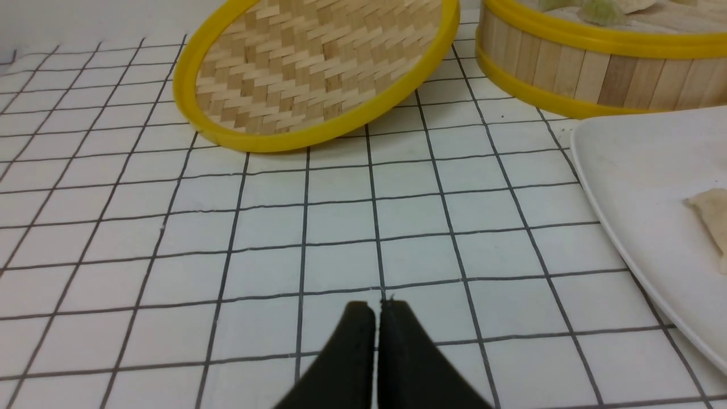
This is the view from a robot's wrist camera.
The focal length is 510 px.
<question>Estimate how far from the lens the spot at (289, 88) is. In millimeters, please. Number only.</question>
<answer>452</answer>
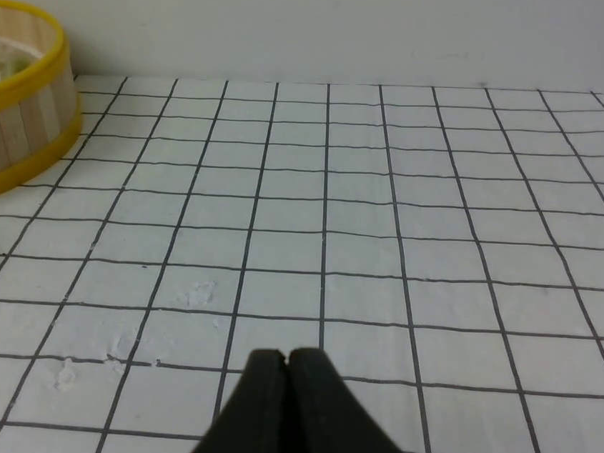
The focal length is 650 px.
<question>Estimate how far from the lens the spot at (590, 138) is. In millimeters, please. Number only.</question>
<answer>526</answer>
